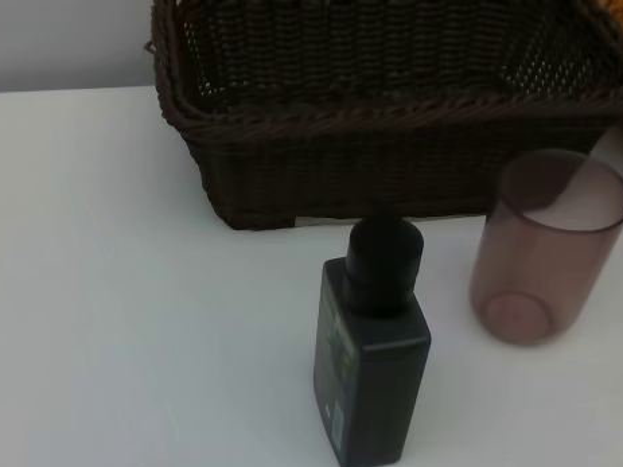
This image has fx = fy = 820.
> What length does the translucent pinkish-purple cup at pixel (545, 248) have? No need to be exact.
Around 11 centimetres, longest side.
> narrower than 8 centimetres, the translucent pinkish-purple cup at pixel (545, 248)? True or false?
true
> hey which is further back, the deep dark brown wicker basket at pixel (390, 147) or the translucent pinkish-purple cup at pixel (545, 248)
The deep dark brown wicker basket is the farther one.
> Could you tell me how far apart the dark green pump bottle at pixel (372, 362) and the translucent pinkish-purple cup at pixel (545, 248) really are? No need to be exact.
Close to 13 centimetres.
